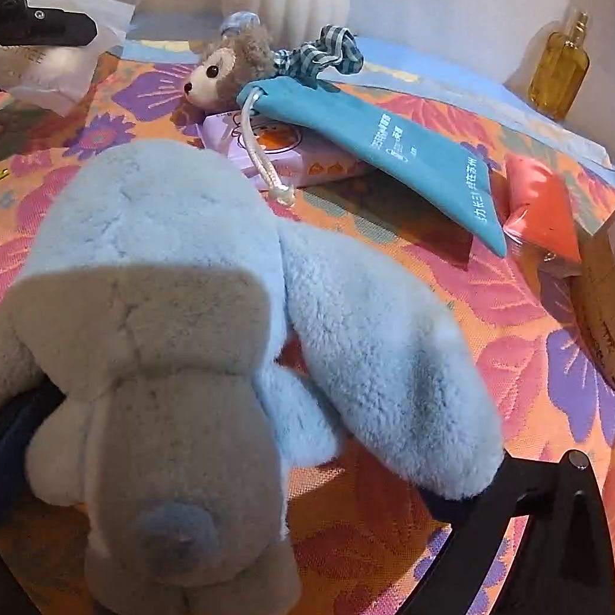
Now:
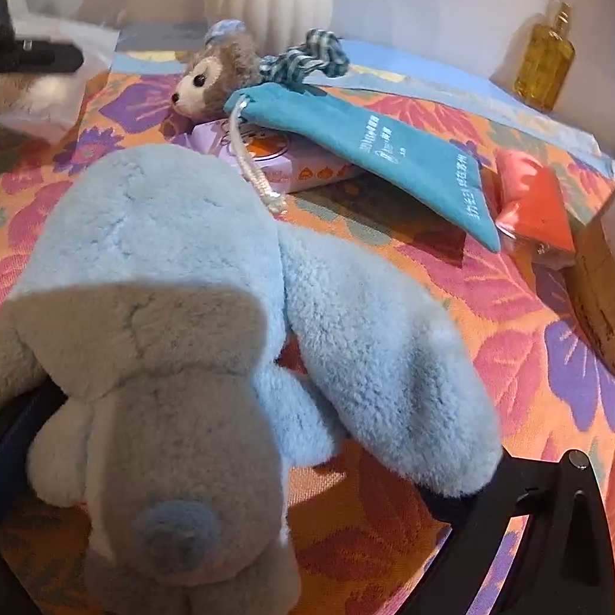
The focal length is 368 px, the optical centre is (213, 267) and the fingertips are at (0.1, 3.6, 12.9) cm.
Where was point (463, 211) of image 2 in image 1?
[472, 214]
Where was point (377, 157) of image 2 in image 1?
[387, 155]
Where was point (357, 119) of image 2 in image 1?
[369, 117]
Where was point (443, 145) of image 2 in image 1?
[453, 147]
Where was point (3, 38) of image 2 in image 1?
[14, 7]
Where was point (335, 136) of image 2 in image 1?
[346, 133]
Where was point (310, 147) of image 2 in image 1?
[321, 142]
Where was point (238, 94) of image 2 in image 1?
[251, 86]
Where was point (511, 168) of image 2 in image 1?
[521, 174]
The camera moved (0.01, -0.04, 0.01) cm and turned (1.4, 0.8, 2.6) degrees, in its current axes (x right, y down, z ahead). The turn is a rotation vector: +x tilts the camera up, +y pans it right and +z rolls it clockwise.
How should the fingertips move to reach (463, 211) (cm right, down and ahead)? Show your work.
Match in image 1: (472, 214)
Lens distortion: too large to triangulate
Estimated depth ~ 12.0 cm
Right of the camera ~ 9.9 cm
Down from the camera ~ -2.2 cm
Offset = (right, down, depth) - fingertips = (9.9, -2.2, 12.0) - (0.1, 3.6, 12.9) = (9.8, -5.8, -0.9) cm
Between the fingers? no
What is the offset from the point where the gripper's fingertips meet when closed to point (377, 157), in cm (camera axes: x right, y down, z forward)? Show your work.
Match in image 1: (387, 155)
Lens distortion: too large to triangulate
Estimated depth ~ 13.4 cm
Right of the camera ~ 6.6 cm
Down from the camera ~ -4.5 cm
Offset = (right, down, depth) - fingertips = (6.6, -4.5, 13.4) - (0.1, 3.6, 12.9) = (6.5, -8.1, 0.5) cm
Between the fingers? no
